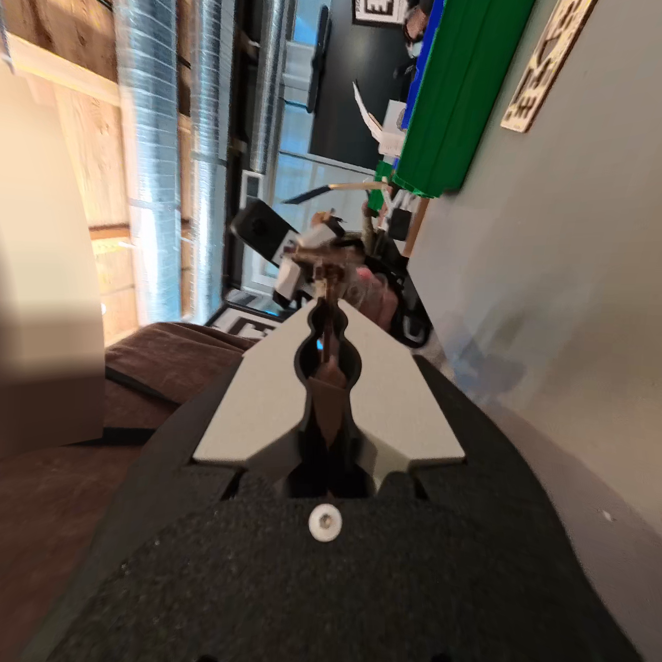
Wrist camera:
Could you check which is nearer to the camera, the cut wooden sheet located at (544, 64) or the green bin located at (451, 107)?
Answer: The cut wooden sheet is closer to the camera.
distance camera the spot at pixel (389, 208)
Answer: 122.4 cm, roughly.
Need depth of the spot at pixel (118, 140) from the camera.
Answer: I'd say 280.9 cm.
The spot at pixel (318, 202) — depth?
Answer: I'd estimate 490.8 cm.
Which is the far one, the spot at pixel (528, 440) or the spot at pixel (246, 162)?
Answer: It would be the spot at pixel (246, 162).
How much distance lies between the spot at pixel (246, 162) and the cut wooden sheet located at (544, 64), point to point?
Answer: Roughly 520.4 cm.
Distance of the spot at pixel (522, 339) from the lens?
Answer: Maybe 17.6 cm.
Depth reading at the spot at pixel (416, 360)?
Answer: Somewhere near 9.3 cm.
